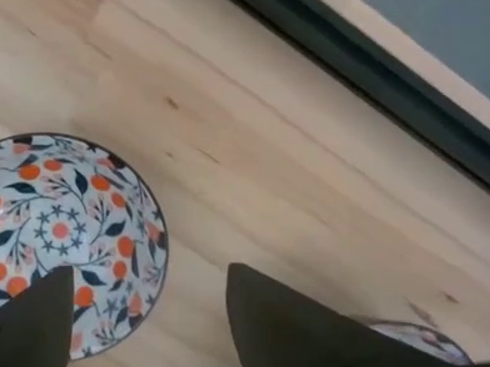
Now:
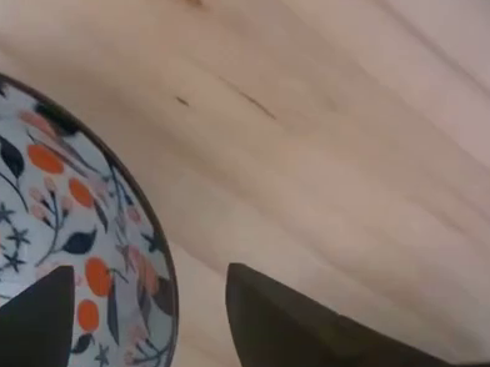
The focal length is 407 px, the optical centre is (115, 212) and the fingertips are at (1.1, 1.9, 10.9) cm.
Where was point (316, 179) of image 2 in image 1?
[247, 197]
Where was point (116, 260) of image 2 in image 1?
[136, 234]
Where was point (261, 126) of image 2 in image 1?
[214, 169]
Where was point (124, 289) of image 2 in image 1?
[142, 248]
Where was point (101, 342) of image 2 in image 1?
[128, 280]
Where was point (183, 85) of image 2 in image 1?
[169, 146]
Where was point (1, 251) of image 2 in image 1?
[70, 236]
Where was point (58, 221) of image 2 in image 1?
[103, 218]
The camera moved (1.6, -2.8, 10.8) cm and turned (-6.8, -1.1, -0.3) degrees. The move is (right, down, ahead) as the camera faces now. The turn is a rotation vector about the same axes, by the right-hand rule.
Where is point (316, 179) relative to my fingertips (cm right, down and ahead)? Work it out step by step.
In image 1: (247, 197)
Lens distortion: small
Without the rotation = (247, 197) rotated by (6.8, 1.1, 0.3) degrees = (257, 149)
Shift in x = 257 − 316 = -59 px
Pixels from centre = 257 − 115 = 142 px
Depth = (focal length × move right − pixels from centre × move ahead) ÷ shift = (407 × 1.6 − 142 × 10.8) ÷ (-59) = (651.2 − 1533.6) ÷ (-59) = -882.4 ÷ (-59) = 15.0 cm
Right of the camera = (x − centre x) × depth ÷ focal length = (316 − 115) × 15.0 ÷ 407 = 7.4 cm
Down from the camera = (y − centre y) × depth ÷ focal length = (179 − 212) × 15.0 ÷ 407 = -1.2 cm
Offset = (right, down, depth) − fingertips = (7.4, -1.2, 15.0) − (1.1, 1.9, 10.9) = (6.3, -3.1, 4.1) cm
Is that point where the fingertips would close? no
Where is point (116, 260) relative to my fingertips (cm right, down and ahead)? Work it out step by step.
In image 1: (136, 234)
Lens distortion: small
Without the rotation = (136, 234) rotated by (6.8, 1.1, 0.3) degrees = (144, 186)
Shift in y = 186 − 260 = -74 px
Pixels from centre = 186 − 212 = -26 px
Depth = (focal length × move down − pixels from centre × move ahead) ÷ shift = (407 × (-2.8) − (-26) × 10.8) ÷ (-74) = (-1139.6 − (-280.8)) ÷ (-74) = -858.8 ÷ (-74) = 11.6 cm
Right of the camera = (x − centre x) × depth ÷ focal length = (116 − 115) × 11.6 ÷ 407 = 0.0 cm
Down from the camera = (y − centre y) × depth ÷ focal length = (260 − 212) × 11.6 ÷ 407 = 1.4 cm
Offset = (right, down, depth) − fingertips = (0.0, 1.4, 11.6) − (1.1, 1.9, 10.9) = (-1.1, -0.5, 0.7) cm
Is that point where the fingertips would close? maybe
